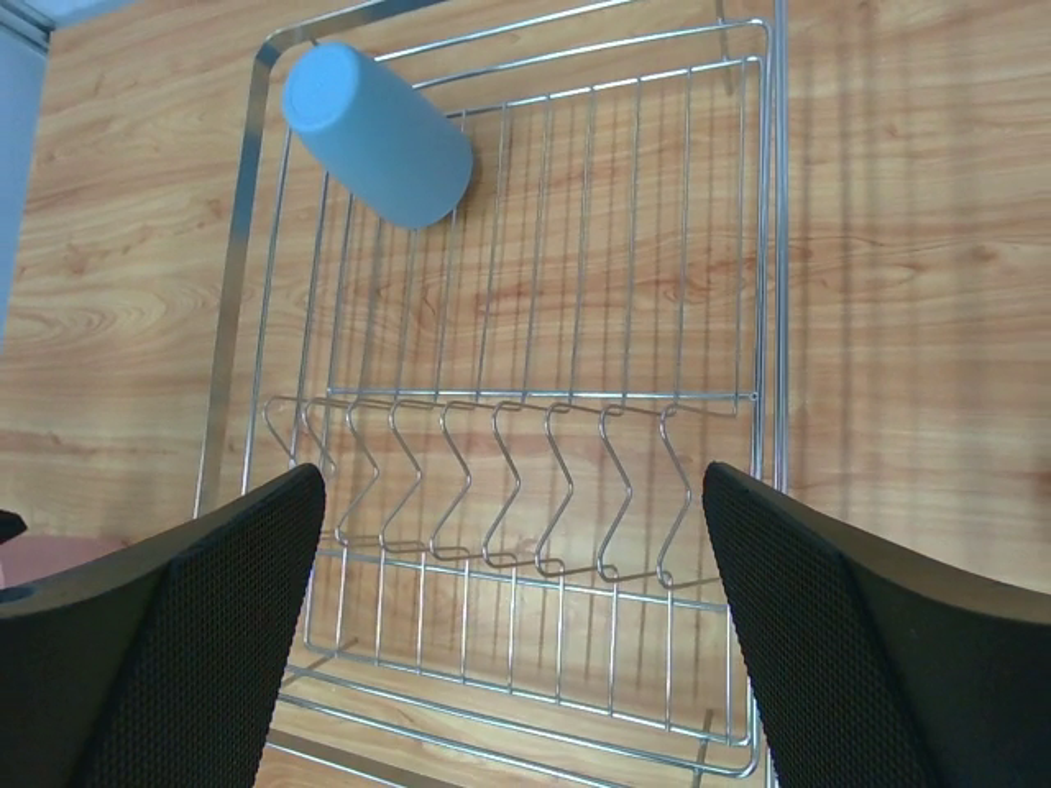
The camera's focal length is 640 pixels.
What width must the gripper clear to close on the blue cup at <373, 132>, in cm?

approximately 6.8 cm

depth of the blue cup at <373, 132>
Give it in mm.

approximately 336 mm

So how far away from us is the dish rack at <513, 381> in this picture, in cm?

approximately 40.9 cm

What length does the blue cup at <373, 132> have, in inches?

approximately 4.6 in

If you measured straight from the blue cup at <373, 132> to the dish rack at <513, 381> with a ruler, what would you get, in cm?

approximately 16.7 cm

